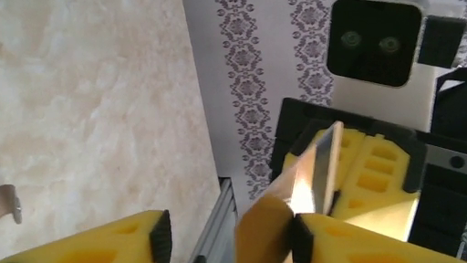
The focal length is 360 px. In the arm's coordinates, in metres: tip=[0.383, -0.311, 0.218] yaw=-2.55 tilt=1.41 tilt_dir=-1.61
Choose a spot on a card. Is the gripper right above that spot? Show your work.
Card: pixel (276, 240)
Where the gripper would land: (232, 229)
Offset right in the picture ≈ 0.000 m
Offset up in the picture ≈ -0.002 m
Picture right, in the arm's axes = (cos(yaw), sin(yaw)) = (cos(-2.55), sin(-2.55)) = (-0.830, -0.558)
Picture up, in the arm's axes = (-sin(yaw), cos(yaw)) = (0.558, -0.830)
Move = offset right × picture right + offset up × picture up = 0.000 × (-0.830, -0.558) + (-0.002) × (0.558, -0.830) = (-0.001, 0.002) m
Goal = tip + move = (0.383, -0.311) + (-0.001, 0.002) = (0.382, -0.309) m
Distance to move = √((-0.001)² + 0.002²) = 0.002 m
Lined up (within 0.02 m)? 0.002 < 0.02, so yes
